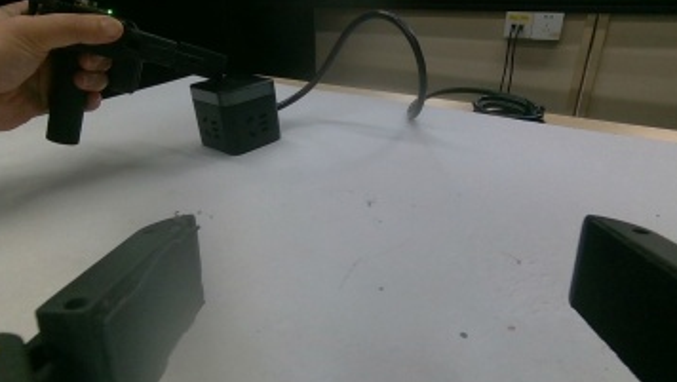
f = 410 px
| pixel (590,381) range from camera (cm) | 15.5 |
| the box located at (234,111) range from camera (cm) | 35.5 |
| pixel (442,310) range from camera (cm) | 19.2 |
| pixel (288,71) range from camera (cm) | 139.3 |
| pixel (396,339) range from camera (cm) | 17.8 |
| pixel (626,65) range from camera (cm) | 125.2 |
